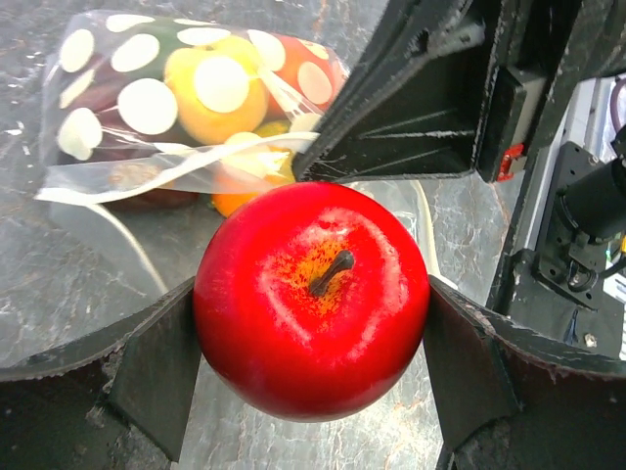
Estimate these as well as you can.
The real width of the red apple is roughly 2.8 inches.
